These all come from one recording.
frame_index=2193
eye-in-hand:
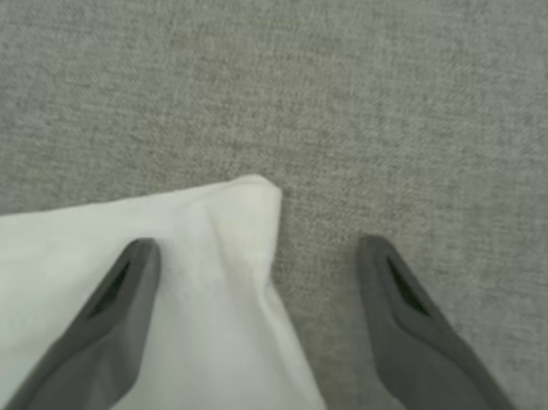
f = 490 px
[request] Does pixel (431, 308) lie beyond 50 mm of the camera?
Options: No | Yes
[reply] Yes
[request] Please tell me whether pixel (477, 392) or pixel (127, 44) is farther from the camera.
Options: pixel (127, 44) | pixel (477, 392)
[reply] pixel (127, 44)
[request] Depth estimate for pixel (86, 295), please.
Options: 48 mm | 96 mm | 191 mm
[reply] 96 mm
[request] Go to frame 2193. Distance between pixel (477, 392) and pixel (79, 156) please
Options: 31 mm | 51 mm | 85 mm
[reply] 85 mm
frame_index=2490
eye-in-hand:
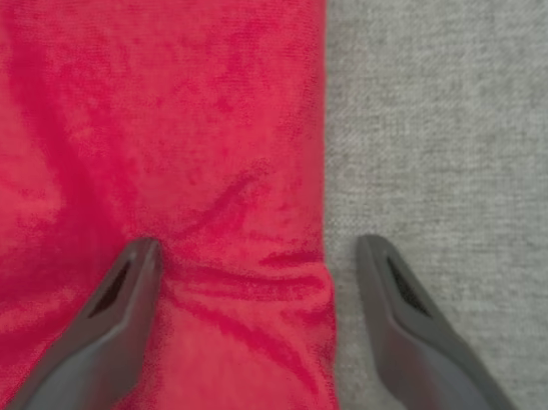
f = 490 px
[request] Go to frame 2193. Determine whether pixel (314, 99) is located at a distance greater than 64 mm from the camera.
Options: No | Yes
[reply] Yes
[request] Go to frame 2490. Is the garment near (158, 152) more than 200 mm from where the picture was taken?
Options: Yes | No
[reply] No
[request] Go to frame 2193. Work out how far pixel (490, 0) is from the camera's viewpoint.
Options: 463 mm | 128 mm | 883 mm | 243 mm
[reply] 128 mm
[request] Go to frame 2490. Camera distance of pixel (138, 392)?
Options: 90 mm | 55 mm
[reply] 90 mm
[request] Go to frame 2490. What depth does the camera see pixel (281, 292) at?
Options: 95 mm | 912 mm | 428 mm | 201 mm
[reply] 95 mm
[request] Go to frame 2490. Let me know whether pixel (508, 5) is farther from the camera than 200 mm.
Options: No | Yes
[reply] No
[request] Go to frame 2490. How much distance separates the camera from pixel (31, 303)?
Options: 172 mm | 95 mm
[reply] 95 mm
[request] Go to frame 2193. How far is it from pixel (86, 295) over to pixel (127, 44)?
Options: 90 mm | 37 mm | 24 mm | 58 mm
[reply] 58 mm
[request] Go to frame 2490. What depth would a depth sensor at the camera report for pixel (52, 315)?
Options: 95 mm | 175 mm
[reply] 95 mm
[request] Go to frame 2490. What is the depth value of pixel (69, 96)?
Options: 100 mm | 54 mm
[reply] 100 mm
